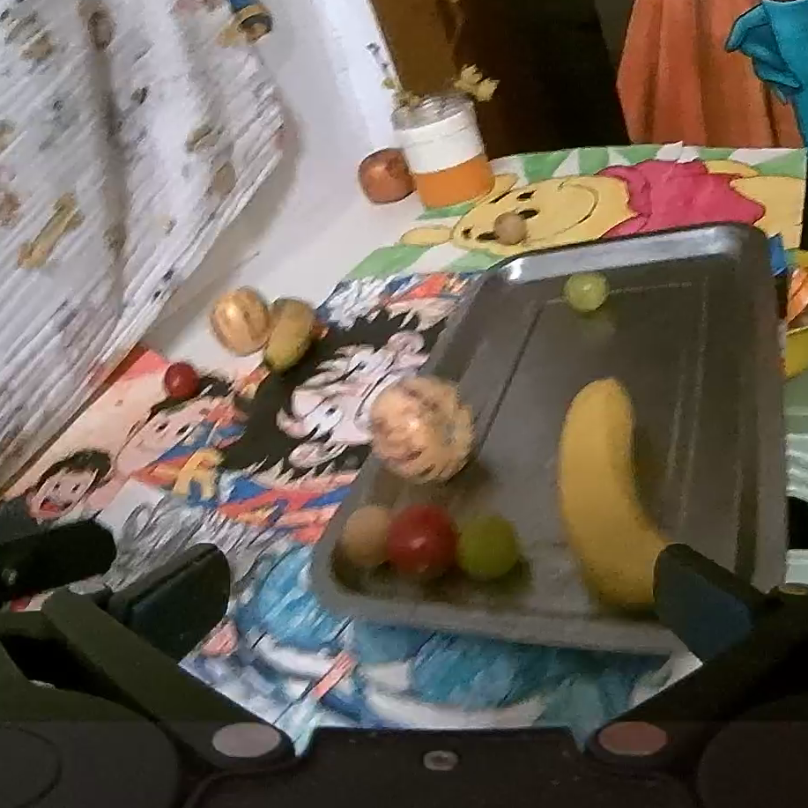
(1) Would you be wrong to say the banana is in neither the centre nor the left of the picture?
Solution: no
(2) Relative to the metal tray @ (715, 277), is steering to the left a move toward or away from it?
Solution: away from
(3) In a frame centered on the banana with image x pointing right, is the x coordinate of the striped round melon positive or negative?
Solution: negative
(4) If a tool sweeps the small tan fruit @ (364, 534) rightward in the camera image, does the small tan fruit @ (364, 534) get closer to the green grape @ (488, 546)?
Solution: yes
(5) If the green grape @ (488, 546) and the small tan fruit @ (364, 534) were packed into a tray keeping their left-to-right order from the photo, which end would the green grape @ (488, 546) go in, left or right?
Solution: right
